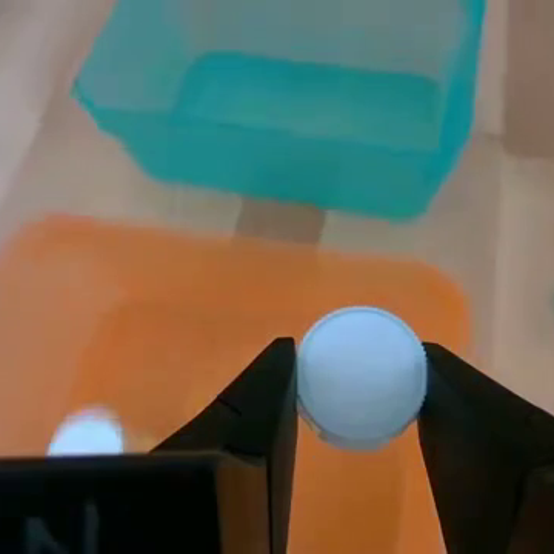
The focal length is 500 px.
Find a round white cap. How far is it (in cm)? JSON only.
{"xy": [88, 433], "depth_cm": 17.1}
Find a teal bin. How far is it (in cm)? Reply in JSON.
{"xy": [293, 100], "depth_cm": 31.3}
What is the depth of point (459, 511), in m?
0.08
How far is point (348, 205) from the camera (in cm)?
26.8
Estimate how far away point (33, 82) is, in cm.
33.1
